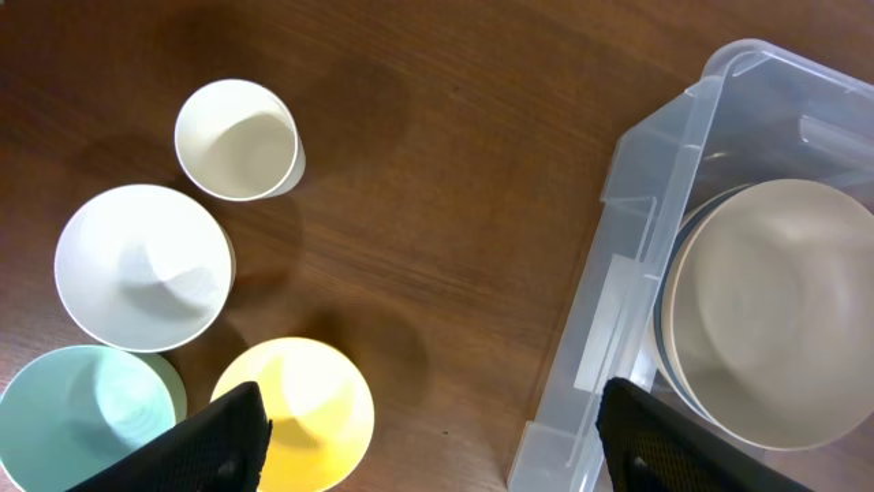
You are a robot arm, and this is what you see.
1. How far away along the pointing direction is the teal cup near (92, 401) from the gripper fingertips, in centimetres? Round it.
Counting only the direction the gripper points, the teal cup near (92, 401) is ahead of the jaw tips by 19 cm.
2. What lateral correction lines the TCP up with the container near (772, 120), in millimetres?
The lateral move that lines the hand up with the container near (772, 120) is 240 mm right.
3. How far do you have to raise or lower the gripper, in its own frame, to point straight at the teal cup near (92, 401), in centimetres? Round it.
The TCP, moving up or down in the end effector's frame to center on the teal cup near (92, 401), needs to go 20 cm down.
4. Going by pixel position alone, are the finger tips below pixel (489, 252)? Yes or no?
Yes.
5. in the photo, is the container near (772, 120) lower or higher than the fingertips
The container near (772, 120) is higher in the photo.
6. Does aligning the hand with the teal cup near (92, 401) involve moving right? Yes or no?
No.
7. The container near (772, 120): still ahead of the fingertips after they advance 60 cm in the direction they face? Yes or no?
No.
